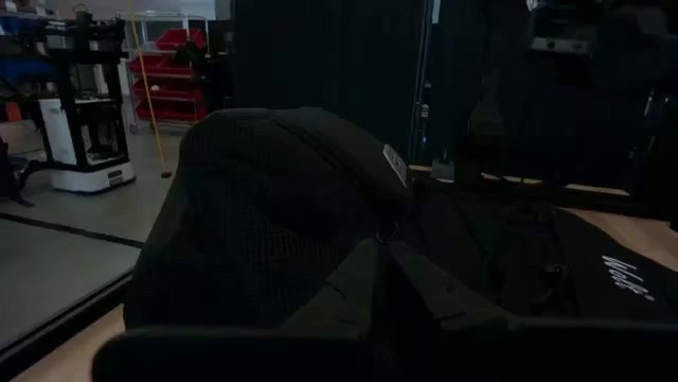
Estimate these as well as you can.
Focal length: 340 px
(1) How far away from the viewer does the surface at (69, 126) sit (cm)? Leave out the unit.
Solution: 277.2
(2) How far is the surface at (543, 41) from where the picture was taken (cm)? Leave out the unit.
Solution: 29.0
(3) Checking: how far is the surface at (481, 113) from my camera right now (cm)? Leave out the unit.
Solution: 67.7
